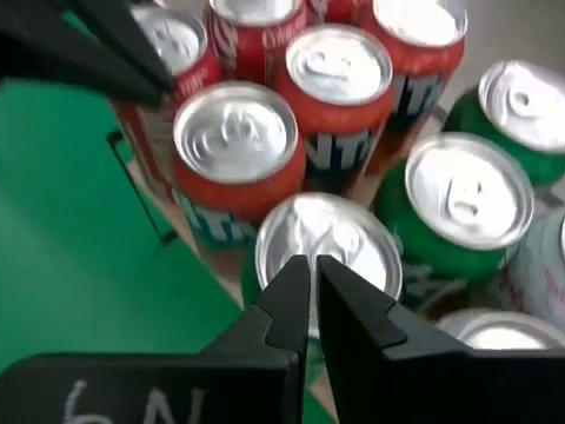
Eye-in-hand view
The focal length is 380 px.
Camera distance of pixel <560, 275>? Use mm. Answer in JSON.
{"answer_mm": 146}
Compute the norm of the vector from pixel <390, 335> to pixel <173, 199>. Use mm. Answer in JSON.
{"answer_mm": 230}
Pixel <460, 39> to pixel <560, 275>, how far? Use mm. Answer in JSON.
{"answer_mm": 133}
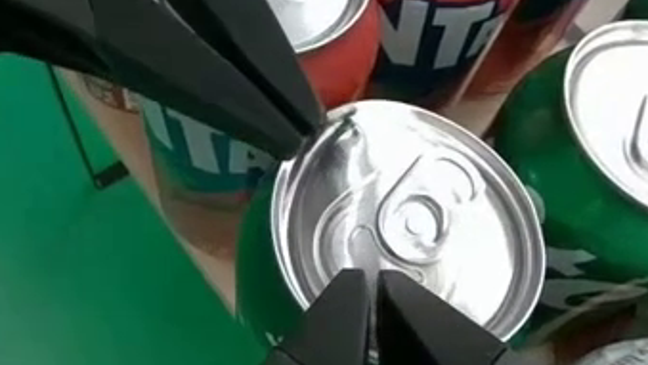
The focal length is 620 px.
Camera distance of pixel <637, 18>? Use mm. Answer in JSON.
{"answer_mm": 184}
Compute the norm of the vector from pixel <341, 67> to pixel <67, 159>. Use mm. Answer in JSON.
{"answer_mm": 313}
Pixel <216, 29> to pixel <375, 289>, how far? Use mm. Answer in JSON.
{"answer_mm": 51}
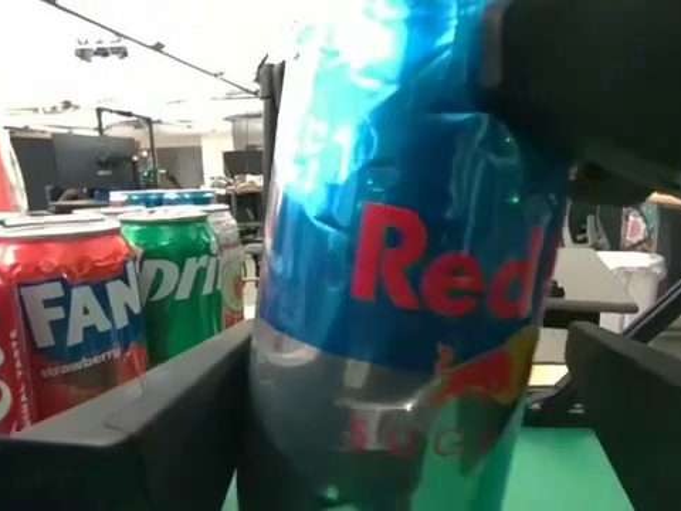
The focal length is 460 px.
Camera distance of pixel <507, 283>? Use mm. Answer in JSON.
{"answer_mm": 68}
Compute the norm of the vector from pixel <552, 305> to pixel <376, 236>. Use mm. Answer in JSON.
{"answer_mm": 800}
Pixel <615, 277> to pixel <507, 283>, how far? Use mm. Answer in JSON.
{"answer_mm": 1037}
